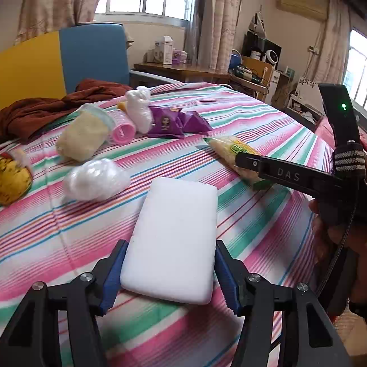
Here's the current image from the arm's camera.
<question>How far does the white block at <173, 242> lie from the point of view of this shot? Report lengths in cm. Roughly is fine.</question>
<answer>10 cm</answer>
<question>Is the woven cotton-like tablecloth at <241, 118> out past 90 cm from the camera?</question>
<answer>no</answer>
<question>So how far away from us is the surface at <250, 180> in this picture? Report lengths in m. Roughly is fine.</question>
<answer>0.20 m</answer>
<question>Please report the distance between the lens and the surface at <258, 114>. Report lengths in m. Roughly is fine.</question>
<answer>0.47 m</answer>
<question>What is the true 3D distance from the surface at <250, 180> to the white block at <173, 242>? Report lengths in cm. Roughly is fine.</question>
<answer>14 cm</answer>
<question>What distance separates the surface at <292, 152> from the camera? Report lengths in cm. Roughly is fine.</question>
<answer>31 cm</answer>
